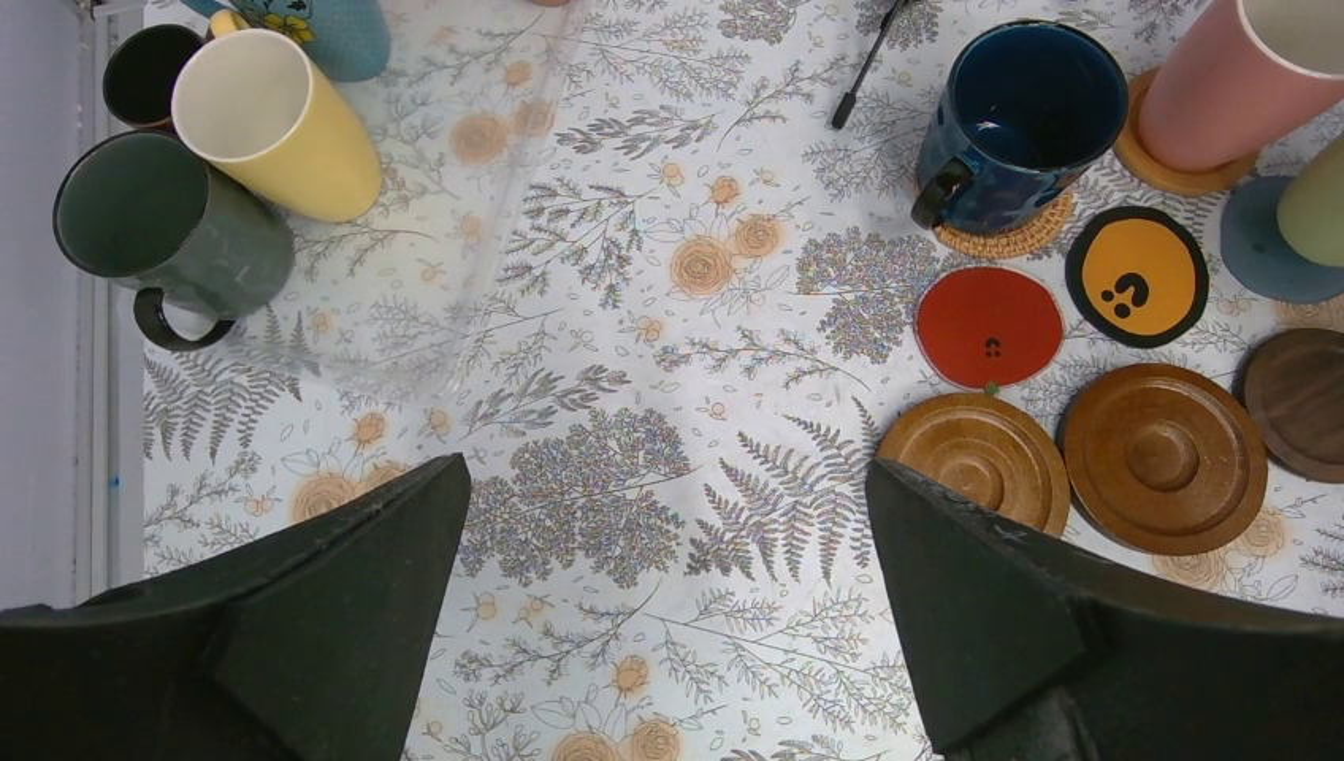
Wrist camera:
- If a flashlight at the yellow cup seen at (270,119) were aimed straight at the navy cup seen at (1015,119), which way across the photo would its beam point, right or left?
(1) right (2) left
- (1) right
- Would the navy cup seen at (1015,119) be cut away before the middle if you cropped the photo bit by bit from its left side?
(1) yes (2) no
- (2) no
